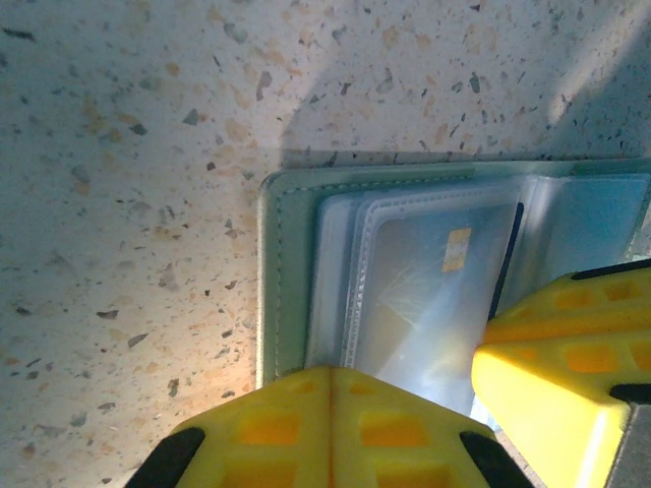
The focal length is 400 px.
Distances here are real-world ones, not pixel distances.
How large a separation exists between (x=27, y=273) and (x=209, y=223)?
0.029m

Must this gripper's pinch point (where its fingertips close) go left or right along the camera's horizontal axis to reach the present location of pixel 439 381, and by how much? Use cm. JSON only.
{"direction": "right", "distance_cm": 3.2}

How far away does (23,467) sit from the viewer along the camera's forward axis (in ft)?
0.234

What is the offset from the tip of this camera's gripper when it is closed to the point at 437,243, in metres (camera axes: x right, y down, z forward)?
(0.025, -0.034, 0.001)

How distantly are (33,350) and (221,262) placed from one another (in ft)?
0.112

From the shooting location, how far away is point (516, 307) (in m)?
0.120

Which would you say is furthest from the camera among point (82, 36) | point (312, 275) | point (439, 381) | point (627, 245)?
point (627, 245)

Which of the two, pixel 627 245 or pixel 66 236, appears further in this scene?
pixel 627 245

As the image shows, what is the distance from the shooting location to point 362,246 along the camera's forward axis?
3.25 inches

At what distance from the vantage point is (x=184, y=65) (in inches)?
2.48

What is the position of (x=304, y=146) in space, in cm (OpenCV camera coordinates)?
(-0.4, -1.9, 7.8)

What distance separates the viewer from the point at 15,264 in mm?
60

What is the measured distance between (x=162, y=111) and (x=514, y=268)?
106 millimetres

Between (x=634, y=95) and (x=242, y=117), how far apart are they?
5.42 inches

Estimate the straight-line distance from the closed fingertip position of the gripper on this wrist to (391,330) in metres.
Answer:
0.020

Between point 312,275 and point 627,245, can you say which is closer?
point 312,275

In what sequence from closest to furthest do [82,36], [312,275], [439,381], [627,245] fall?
[82,36] < [312,275] < [439,381] < [627,245]

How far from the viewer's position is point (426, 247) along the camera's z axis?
9.3 centimetres

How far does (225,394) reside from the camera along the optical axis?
8.8 cm

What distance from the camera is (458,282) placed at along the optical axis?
0.103 meters

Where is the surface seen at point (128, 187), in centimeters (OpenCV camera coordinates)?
(-3.2, -0.9, 6.5)

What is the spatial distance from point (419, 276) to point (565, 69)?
7.4 cm

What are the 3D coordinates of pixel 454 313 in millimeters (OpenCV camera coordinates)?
(35, 19, 106)

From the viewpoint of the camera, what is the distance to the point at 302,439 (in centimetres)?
6.1

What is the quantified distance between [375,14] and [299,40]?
0.058 feet

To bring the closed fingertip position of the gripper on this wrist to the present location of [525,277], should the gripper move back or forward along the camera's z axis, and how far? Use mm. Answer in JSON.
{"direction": "forward", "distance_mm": 32}
